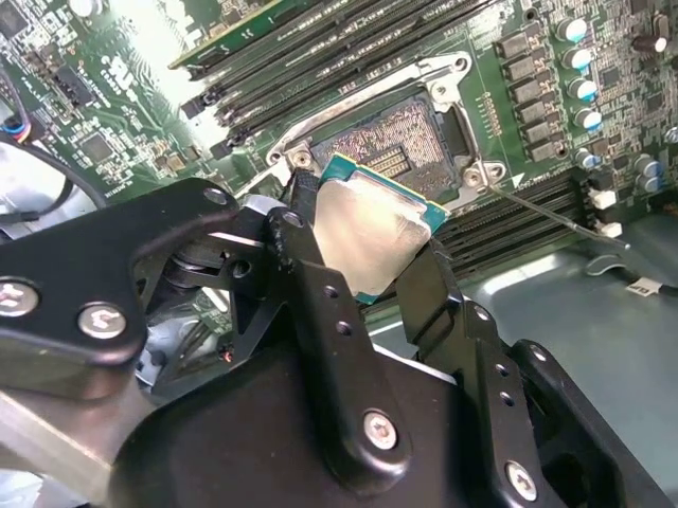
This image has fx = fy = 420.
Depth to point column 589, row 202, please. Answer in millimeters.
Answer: approximately 203 mm
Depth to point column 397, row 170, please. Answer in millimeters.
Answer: approximately 207 mm
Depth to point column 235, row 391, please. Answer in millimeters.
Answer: approximately 64 mm
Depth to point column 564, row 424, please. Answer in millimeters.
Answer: approximately 96 mm
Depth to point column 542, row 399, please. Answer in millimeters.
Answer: approximately 103 mm
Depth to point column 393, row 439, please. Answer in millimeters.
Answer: approximately 62 mm
